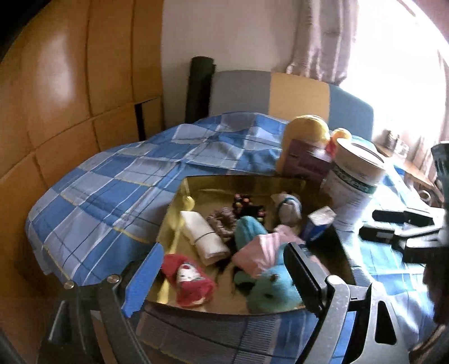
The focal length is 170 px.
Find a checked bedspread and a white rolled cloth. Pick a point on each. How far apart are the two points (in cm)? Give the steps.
Checked bedspread: pixel (112, 196), depth ≈ 39.5 cm
White rolled cloth: pixel (204, 238), depth ≈ 26.2 cm
Gap in the image plane ≈ 27.7 cm
Depth gap = 39.5 - 26.2 = 13.3 cm
Distance = sqrt(gap in the image plane^2 + depth gap^2) = sqrt(27.7^2 + 13.3^2) = 30.7 cm
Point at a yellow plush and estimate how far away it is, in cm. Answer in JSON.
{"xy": [308, 128], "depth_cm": 32.2}
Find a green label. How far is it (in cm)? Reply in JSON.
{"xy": [353, 182], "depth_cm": 25.0}
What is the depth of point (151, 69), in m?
0.986
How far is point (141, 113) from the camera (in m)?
1.033
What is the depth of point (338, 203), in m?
0.292
